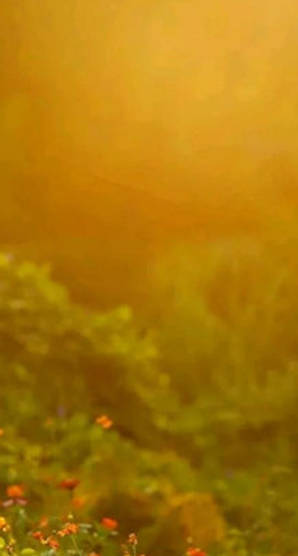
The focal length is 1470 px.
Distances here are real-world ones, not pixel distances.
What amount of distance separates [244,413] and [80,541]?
4.04 m

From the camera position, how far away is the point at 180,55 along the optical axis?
13419 millimetres

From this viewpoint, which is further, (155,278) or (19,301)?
(155,278)

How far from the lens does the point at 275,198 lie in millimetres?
12762

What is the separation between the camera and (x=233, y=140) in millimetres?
12964

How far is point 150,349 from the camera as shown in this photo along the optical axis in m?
7.71

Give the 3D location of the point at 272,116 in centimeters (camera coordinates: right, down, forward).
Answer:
(108, -142, 1297)

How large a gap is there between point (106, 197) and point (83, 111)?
922 millimetres

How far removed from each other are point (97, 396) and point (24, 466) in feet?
5.48

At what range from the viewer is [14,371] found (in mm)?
7207

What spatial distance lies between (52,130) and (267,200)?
243cm

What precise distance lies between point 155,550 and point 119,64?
8.60 metres

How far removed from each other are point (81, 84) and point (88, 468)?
8193mm

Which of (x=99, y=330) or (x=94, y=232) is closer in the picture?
(x=99, y=330)

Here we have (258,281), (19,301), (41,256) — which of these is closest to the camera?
(19,301)

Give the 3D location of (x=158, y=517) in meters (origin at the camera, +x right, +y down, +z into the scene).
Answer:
(0.04, 0.93, 5.71)

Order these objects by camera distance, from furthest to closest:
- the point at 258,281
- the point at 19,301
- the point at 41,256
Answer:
the point at 41,256, the point at 258,281, the point at 19,301

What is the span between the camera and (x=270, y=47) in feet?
43.7

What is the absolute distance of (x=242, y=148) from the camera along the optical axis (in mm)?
12910

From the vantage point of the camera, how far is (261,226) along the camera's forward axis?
1217 cm

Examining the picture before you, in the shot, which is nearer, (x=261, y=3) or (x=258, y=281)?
(x=258, y=281)

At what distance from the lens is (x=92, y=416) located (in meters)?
7.32

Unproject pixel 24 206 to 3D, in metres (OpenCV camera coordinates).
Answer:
(-1.20, -0.69, 14.10)
